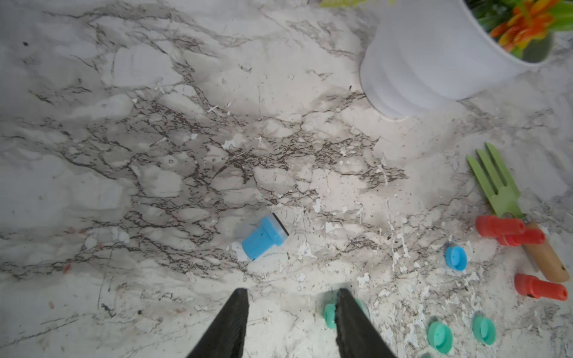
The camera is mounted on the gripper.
1. Still short of the small blue plastic stamp at <271, 234> after the jaws advance 20 centimetres straight ahead?
no
2. Before approaching the white flower pot at <432, 58>, how far must I move horizontally and vertically to be lined up? A rough figure will do.
right by 11 centimetres; up by 10 centimetres
3. hmm, the small blue plastic stamp at <271, 234>... left of my hand or right?
left
4. Check the distance from my fingertips to the green hand fork at <496, 180>. A rough figure will do.
roughly 35 centimetres
5. How far does the small blue cap at <456, 257> sit to either side of the jaws? A rough figure will do.
right by 20 centimetres
6. how far in front of the tool tip is the white flower pot at <432, 58>, along the approach
A rough figure will do.
roughly 12 centimetres
7. What's the camera depth reading for the small blue cap at <456, 257>? A rough figure will do.
roughly 24 centimetres
